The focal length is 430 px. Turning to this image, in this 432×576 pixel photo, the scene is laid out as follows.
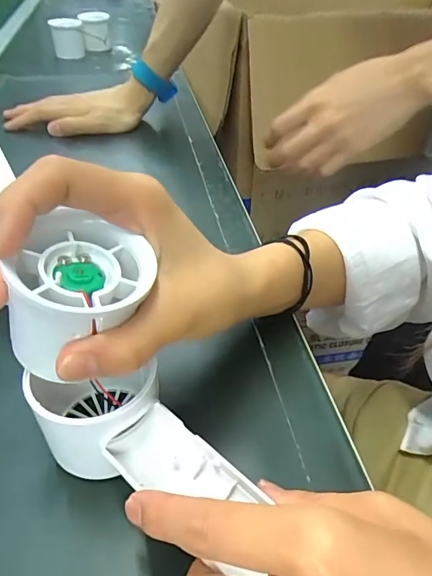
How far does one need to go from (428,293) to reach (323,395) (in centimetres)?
14.2

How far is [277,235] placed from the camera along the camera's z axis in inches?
26.78

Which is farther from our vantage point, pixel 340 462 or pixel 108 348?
pixel 340 462

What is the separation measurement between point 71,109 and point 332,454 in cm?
47.0

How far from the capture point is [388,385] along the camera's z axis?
1.472 feet

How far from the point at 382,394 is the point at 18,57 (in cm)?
78.9

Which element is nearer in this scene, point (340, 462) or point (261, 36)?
point (340, 462)

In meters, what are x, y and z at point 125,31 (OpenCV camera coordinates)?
(-0.216, -0.610, 1.031)

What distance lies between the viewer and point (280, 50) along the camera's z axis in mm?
529

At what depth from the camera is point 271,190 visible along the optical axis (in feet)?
2.079

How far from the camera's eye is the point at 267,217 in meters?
0.659

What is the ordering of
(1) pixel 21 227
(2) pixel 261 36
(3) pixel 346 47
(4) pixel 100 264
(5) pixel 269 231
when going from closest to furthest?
(1) pixel 21 227 < (4) pixel 100 264 < (2) pixel 261 36 < (3) pixel 346 47 < (5) pixel 269 231

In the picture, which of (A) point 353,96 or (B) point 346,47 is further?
(B) point 346,47

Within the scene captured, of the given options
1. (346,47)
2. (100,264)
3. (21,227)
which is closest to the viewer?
(21,227)

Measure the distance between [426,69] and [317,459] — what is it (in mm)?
324

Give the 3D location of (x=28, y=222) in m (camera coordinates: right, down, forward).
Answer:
(-0.064, -0.023, 0.149)

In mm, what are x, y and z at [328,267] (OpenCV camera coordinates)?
(73, -13, 282)

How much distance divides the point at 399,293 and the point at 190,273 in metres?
0.191

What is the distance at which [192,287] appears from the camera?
0.185 metres

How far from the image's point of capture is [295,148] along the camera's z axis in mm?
412

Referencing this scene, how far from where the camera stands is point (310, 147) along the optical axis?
409 mm

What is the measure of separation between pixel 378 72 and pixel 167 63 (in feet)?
1.307

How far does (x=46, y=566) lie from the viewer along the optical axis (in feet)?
0.936
